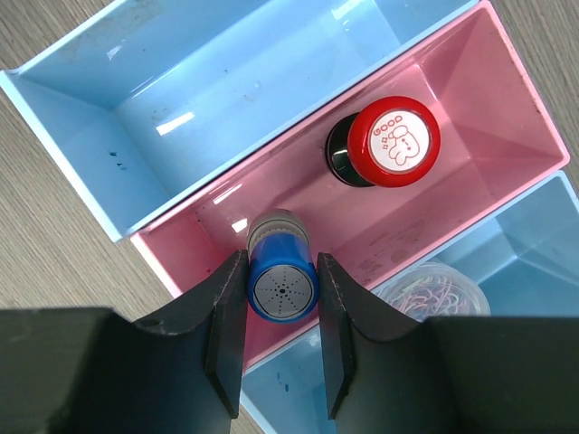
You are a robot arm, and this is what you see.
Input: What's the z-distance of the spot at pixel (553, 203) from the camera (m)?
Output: 0.159 meters from the camera.
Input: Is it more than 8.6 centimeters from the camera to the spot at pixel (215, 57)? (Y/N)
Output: Y
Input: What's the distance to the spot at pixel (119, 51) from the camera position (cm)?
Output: The depth is 15.5 centimeters.
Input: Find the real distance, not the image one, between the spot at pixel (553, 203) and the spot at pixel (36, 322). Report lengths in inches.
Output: 7.5 inches
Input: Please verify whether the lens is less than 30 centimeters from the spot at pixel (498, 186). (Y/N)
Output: Y
